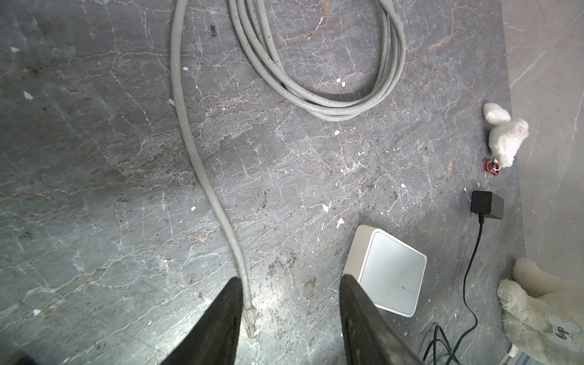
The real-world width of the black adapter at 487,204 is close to 5 centimeters.
